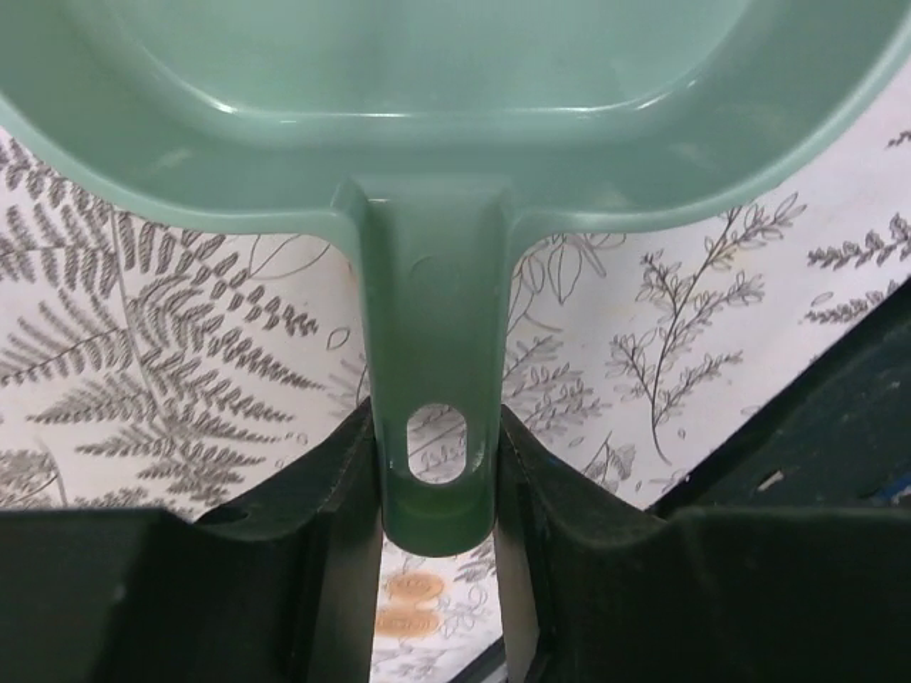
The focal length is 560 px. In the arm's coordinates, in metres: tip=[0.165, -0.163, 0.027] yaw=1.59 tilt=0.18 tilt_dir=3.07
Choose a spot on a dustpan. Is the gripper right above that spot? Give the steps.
Dustpan: at (432, 135)
Spot straight below the gripper: (439, 414)
Gap right in the image ≈ -0.002 m
Gap up in the image ≈ 0.072 m
Image right, in the arm's axes = (cos(yaw), sin(yaw)) = (cos(1.59), sin(1.59)) = (-0.019, 1.000)
Image up, in the arm's axes = (-sin(yaw), cos(yaw)) = (-1.000, -0.019)
Move = gap right * image right + gap up * image up = -0.002 * (-0.019, 1.000) + 0.072 * (-1.000, -0.019) = (-0.072, -0.003) m
Target = tip + move = (0.165, -0.163) + (-0.072, -0.003) = (0.093, -0.166) m
Length of the move = sqrt((-0.072)^2 + (-0.003)^2) = 0.072 m
Lined up (within 0.02 m)? 0.072 >= 0.02, so no
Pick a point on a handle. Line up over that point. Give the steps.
Handle: at (432, 255)
Spot straight below the gripper: (439, 414)
Gap right in the image ≈ -0.001 m
Gap up in the image ≈ 0.062 m
Image right, in the arm's axes = (cos(yaw), sin(yaw)) = (cos(1.59), sin(1.59)) = (-0.019, 1.000)
Image up, in the arm's axes = (-sin(yaw), cos(yaw)) = (-1.000, -0.019)
Move = gap right * image right + gap up * image up = -0.001 * (-0.019, 1.000) + 0.062 * (-1.000, -0.019) = (-0.062, -0.002) m
Target = tip + move = (0.165, -0.163) + (-0.062, -0.002) = (0.103, -0.165) m
Length of the move = sqrt((-0.062)^2 + (-0.002)^2) = 0.062 m
Lined up before the move (within 0.02 m)? 0.062 >= 0.02, so no
